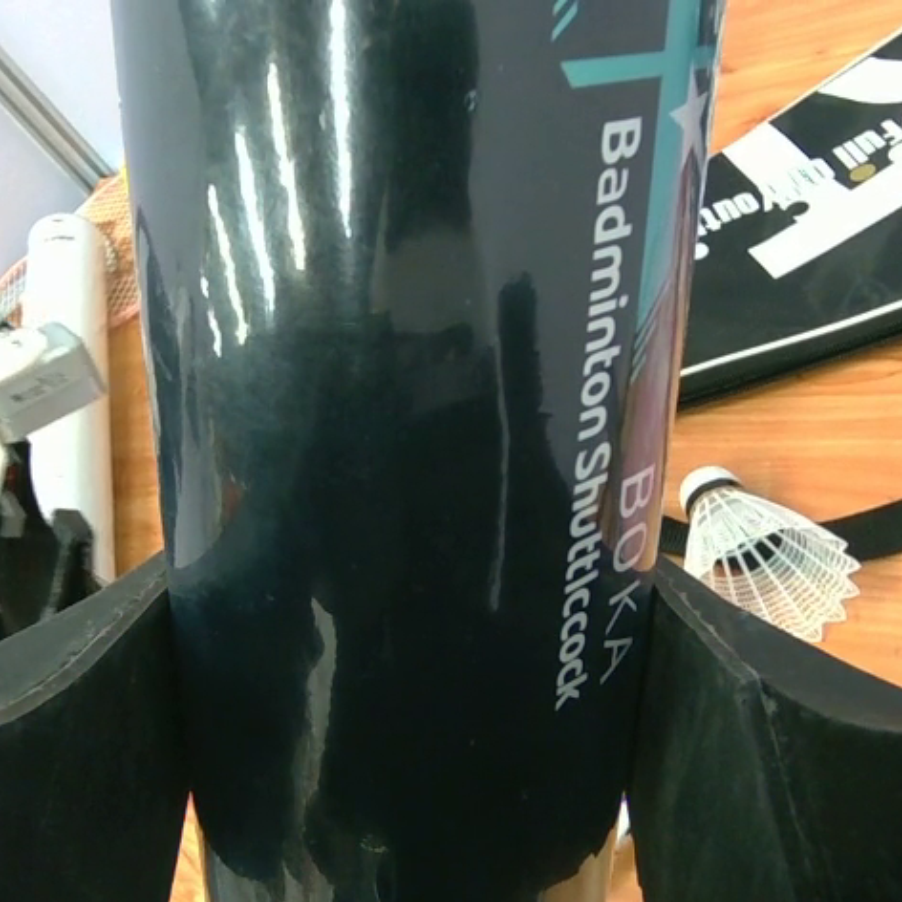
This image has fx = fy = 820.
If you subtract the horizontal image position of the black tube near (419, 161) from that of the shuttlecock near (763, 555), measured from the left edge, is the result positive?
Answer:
Yes
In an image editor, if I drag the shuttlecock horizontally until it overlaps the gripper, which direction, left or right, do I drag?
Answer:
Left
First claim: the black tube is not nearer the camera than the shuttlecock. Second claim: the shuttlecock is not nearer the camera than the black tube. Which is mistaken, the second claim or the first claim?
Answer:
The first claim
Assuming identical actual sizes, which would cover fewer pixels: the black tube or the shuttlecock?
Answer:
The shuttlecock
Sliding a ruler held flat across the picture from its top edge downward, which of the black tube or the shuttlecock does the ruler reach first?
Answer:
The black tube
